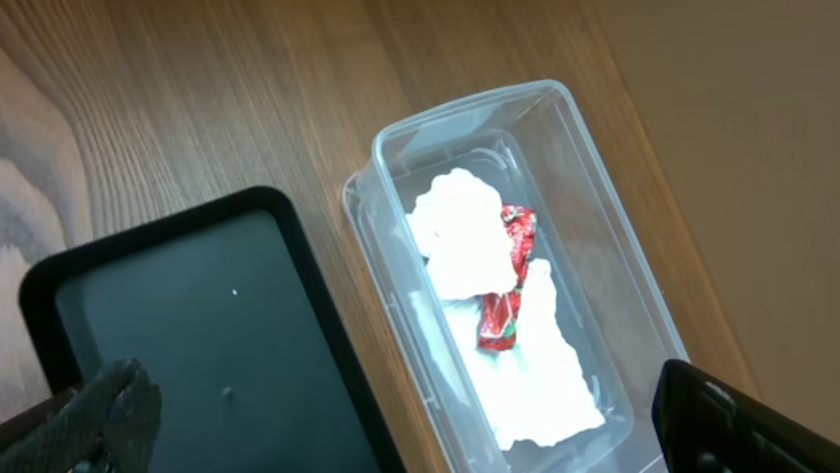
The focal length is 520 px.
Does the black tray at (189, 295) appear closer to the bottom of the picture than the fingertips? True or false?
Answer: False
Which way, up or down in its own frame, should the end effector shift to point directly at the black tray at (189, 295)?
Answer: Down
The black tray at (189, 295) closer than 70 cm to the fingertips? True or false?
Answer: True
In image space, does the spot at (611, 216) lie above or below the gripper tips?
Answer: Above
